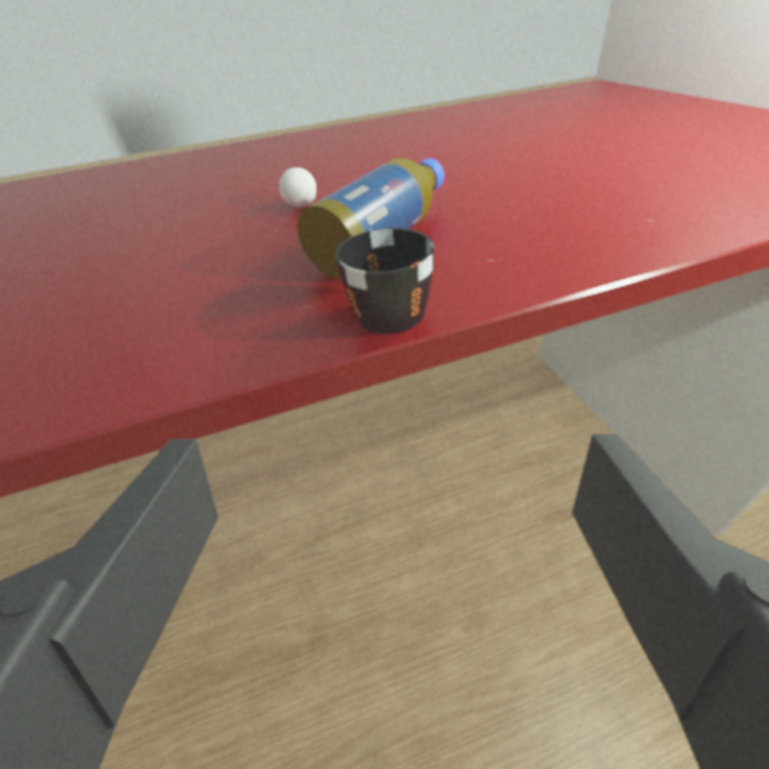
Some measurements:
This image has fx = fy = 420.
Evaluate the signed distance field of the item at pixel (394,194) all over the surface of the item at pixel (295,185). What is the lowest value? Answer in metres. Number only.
0.088

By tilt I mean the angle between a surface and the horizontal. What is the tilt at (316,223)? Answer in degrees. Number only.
90

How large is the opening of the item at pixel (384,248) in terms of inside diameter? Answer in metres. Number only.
0.061

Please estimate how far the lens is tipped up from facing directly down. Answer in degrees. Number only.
47

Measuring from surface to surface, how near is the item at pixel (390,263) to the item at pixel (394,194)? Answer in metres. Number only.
0.020

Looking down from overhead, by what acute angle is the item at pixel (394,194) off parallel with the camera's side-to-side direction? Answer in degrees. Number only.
57

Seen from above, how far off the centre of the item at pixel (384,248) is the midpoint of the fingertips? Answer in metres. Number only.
0.206

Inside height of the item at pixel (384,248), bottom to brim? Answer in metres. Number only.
0.049

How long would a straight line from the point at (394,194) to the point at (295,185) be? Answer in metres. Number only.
0.154

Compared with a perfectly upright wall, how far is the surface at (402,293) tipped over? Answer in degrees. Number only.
7

